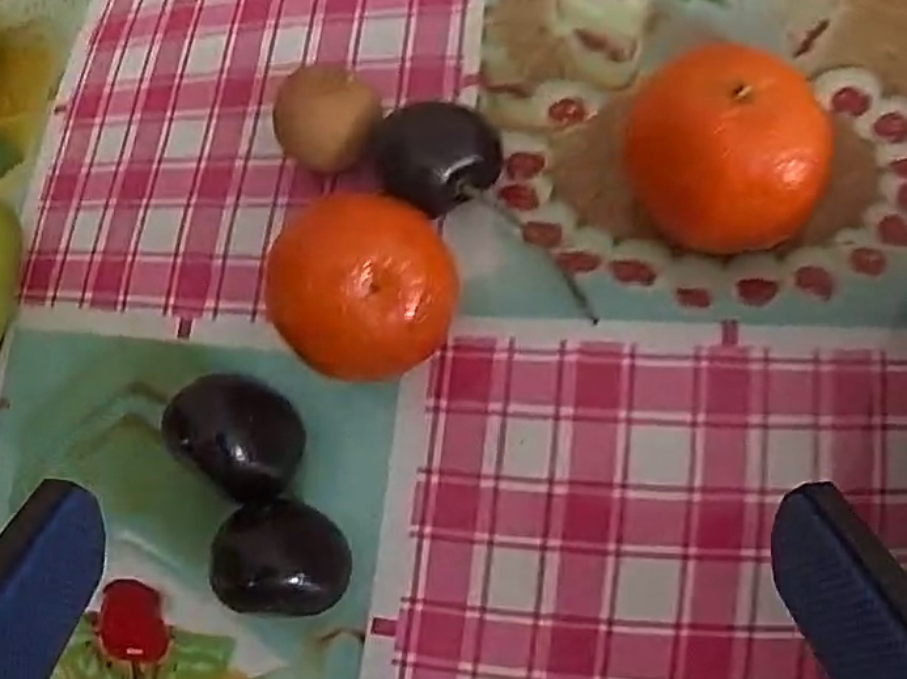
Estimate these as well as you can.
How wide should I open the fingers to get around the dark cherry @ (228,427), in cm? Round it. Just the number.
3
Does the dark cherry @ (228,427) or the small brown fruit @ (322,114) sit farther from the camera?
small brown fruit
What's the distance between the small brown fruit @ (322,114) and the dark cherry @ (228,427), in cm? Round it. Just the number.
7
